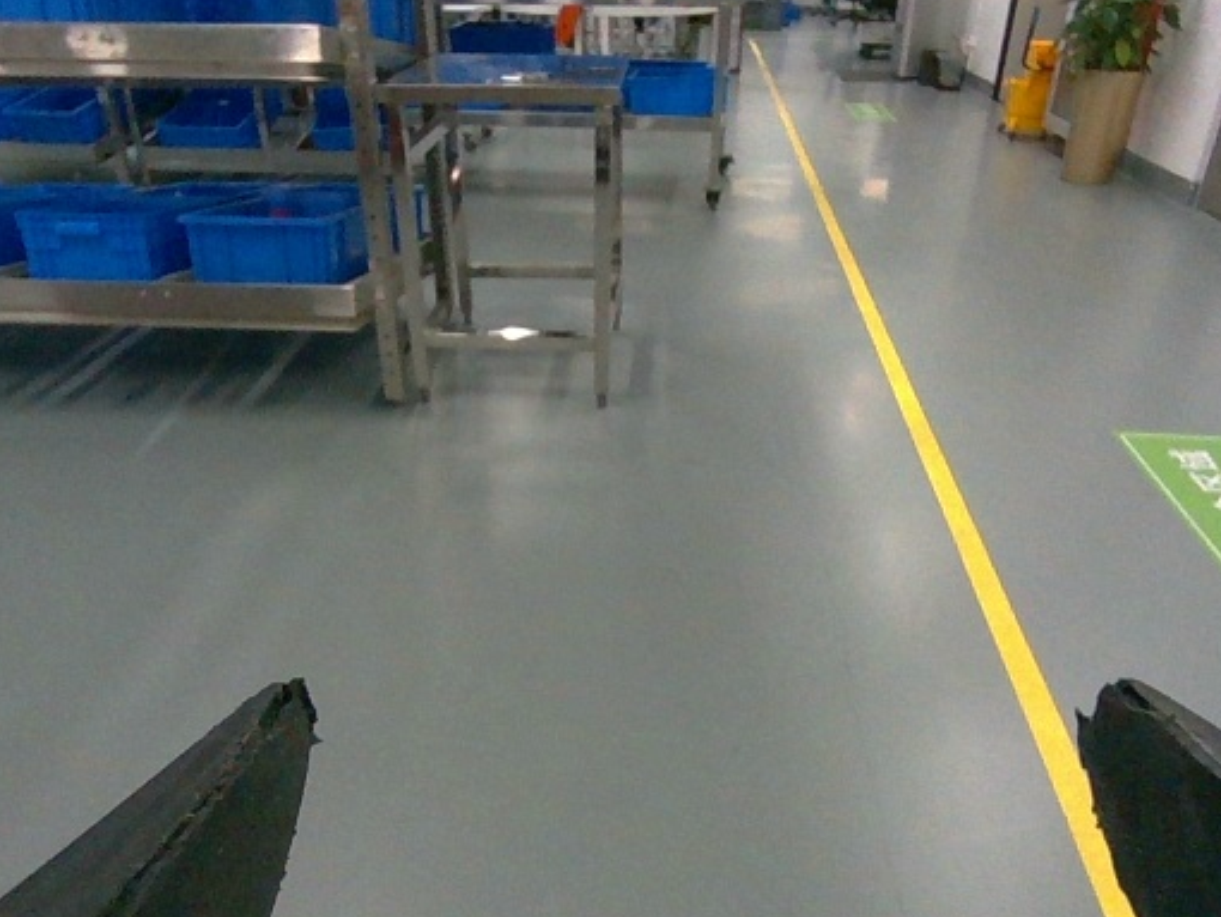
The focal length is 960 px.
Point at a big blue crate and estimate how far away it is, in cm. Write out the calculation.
Pixel: (290, 233)
Edge pixels: (187, 235), (365, 235)
Apparent size = 365 - 187 = 178 px
Physical size ≈ 40.3 cm
Depth = focal length · physical size / apparent size = 960 · 40.3 / 178 = 217.3 cm
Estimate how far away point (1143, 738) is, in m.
0.091
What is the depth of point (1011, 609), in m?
1.772
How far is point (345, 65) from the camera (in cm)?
207.4
